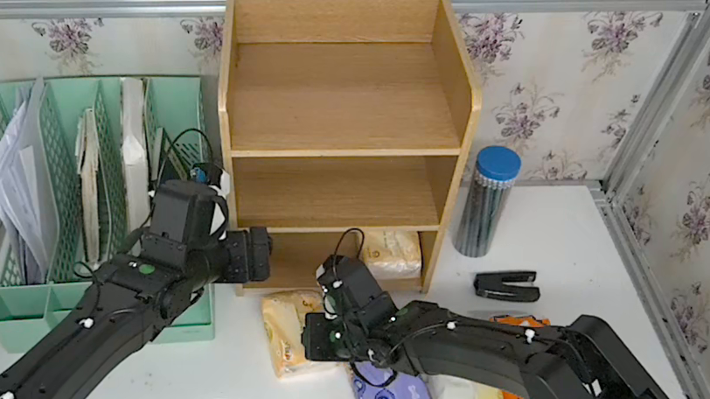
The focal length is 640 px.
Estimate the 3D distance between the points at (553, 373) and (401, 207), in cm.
48.1
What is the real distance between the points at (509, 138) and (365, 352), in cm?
66.3
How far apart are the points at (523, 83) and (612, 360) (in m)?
0.703
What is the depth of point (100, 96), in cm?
100.0
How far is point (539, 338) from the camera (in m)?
0.570
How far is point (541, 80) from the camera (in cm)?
111.1
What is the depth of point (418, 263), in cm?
104.3
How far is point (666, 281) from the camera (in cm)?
113.8
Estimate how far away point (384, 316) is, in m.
0.775
